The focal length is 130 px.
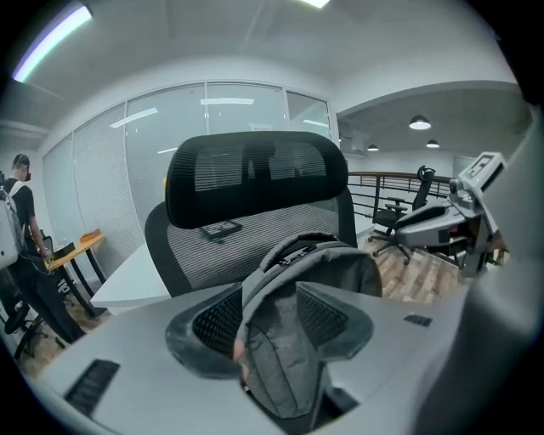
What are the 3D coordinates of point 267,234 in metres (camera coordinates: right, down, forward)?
(-0.008, 0.035, 0.279)

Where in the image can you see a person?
[18,221]

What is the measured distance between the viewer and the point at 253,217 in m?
0.27

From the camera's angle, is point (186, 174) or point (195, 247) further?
point (195, 247)

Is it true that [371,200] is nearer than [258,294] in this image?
No

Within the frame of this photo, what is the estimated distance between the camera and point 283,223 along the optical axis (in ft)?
0.97

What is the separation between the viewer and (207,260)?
0.764 feet

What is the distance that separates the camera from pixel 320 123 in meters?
1.97

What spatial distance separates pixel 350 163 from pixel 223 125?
20.422 feet

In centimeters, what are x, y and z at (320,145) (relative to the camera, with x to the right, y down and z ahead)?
(10.6, -15.9, 24.4)

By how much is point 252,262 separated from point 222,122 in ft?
5.75

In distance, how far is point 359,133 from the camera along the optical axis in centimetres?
385.8

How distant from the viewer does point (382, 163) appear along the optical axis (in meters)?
4.38

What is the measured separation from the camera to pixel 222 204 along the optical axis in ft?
0.69

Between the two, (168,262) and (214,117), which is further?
(214,117)

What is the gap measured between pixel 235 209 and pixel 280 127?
1.88 metres

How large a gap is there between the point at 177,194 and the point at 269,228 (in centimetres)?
18.9

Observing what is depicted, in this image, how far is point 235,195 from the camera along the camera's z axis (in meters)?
0.22
